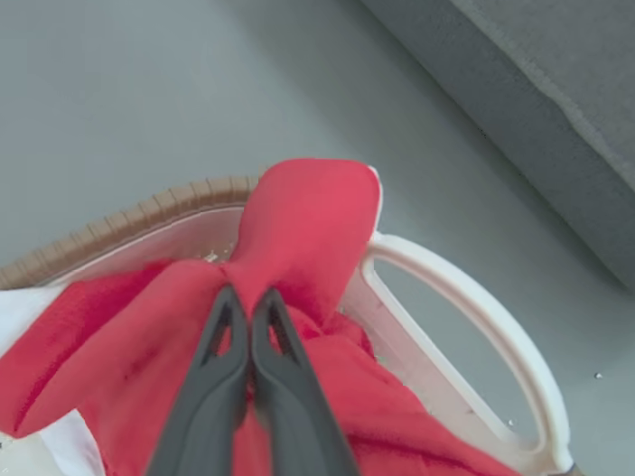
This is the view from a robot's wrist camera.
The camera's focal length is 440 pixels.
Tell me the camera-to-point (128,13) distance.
435 millimetres

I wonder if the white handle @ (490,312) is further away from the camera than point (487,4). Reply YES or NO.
NO

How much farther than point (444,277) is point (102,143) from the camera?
215 millimetres

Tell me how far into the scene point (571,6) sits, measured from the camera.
294 millimetres

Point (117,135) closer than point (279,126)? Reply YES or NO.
YES

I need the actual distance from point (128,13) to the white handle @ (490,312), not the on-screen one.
455 millimetres

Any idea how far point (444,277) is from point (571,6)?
239 millimetres

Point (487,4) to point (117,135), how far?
306 millimetres

